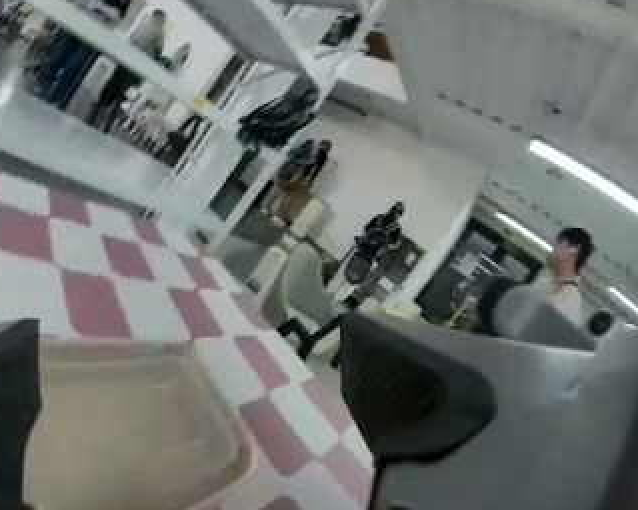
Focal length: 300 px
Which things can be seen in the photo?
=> A shallow tray, a checkered tabletop, a chair, metal shelving, ceiling lights, people and parts of a gripper.
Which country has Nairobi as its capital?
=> Nairobi is the capital of Kenya.
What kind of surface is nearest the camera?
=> A pink and white checkered tabletop
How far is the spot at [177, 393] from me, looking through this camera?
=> 26.7 centimeters.
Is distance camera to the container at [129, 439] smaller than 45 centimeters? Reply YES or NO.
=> YES.
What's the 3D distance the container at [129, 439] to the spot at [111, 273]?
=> 21.0 centimeters.
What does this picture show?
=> A tilted view from a gripper shows a shallow tray on a pink and white checkered surface, with a chair, shelving and people in the room behind.
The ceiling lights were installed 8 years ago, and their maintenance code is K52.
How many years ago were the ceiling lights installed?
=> The ceiling lights were installed 8 years ago.
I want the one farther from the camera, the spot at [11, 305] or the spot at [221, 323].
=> The spot at [221, 323].
